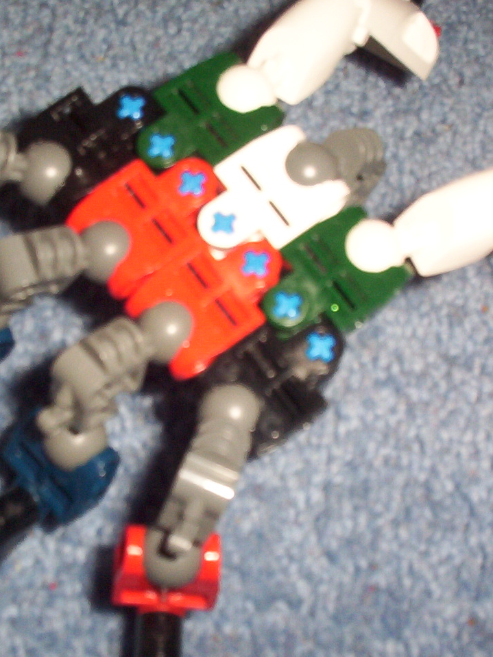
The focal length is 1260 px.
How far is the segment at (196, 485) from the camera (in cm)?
18.6
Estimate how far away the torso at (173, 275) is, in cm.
19.1
